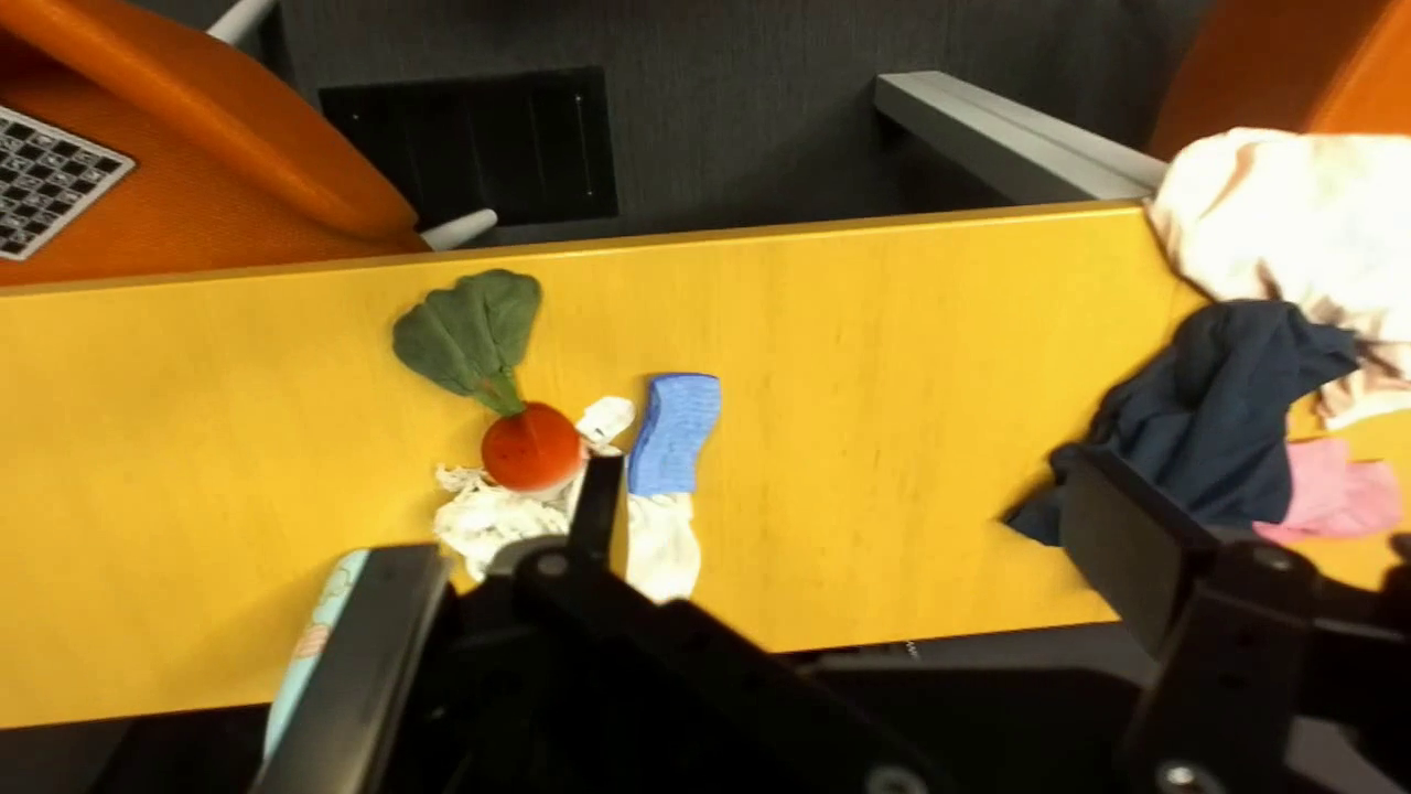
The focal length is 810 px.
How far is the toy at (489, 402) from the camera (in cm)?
61.8
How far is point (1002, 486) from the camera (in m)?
0.763
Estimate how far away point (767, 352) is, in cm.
68.0
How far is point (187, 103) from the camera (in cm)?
65.5
